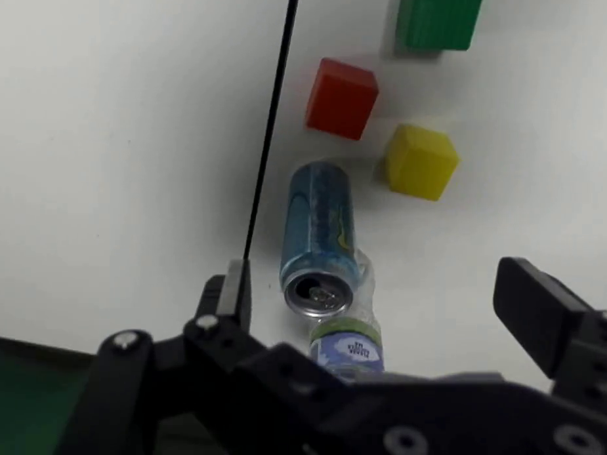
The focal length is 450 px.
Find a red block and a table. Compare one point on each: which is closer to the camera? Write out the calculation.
Red block: pixel (342, 101), depth: about 37.8 cm
Table: pixel (65, 180), depth: about 50.9 cm
Compare the depths: 37.8 < 50.9
Answer: red block
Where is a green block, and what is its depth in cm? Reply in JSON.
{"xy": [441, 16], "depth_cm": 33.6}
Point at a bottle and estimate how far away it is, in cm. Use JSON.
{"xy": [350, 352], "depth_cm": 39.9}
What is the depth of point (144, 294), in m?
0.61
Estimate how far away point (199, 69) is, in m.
0.42
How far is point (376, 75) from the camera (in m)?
0.41
